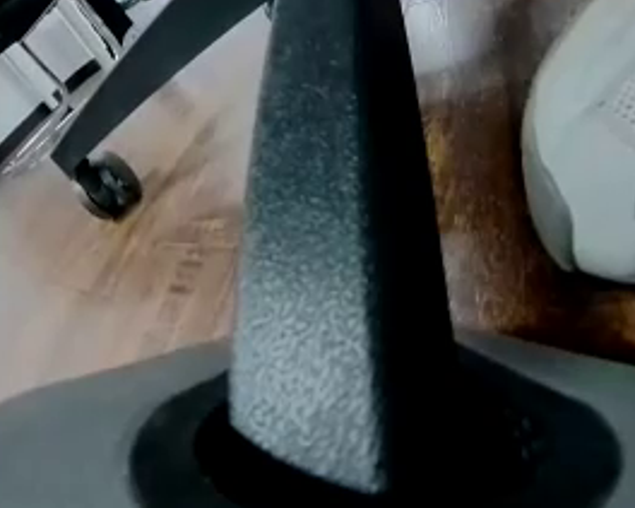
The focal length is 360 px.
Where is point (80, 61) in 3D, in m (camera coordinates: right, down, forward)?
(-1.522, -1.082, 1.867)

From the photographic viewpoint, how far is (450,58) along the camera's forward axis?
9.34 inches

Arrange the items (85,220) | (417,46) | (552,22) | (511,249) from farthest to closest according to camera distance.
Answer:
(85,220), (417,46), (552,22), (511,249)

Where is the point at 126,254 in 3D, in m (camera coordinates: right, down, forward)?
(-0.169, 0.006, 0.316)

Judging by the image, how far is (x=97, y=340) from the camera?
0.266 metres

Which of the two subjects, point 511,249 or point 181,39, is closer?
point 511,249

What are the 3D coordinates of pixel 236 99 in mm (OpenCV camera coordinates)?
(-102, -180, 407)

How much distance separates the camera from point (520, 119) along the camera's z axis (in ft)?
0.578

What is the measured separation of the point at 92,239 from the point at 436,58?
1.283ft

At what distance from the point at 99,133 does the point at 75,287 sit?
14.7 centimetres

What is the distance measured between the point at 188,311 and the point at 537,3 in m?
0.358

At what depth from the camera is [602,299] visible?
116 mm

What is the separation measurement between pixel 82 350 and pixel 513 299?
11.52 inches

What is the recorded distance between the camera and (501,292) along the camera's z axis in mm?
141

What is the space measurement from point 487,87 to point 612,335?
0.553 ft

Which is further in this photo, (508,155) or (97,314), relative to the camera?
(97,314)

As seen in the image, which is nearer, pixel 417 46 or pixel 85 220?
pixel 417 46

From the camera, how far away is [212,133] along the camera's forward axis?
37.6cm

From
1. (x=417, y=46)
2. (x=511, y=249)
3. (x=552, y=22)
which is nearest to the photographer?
(x=511, y=249)

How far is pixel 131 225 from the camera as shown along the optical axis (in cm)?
34.7

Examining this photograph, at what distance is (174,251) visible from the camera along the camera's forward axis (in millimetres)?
279

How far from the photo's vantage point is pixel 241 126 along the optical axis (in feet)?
1.162

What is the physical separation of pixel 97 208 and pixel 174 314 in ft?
0.674
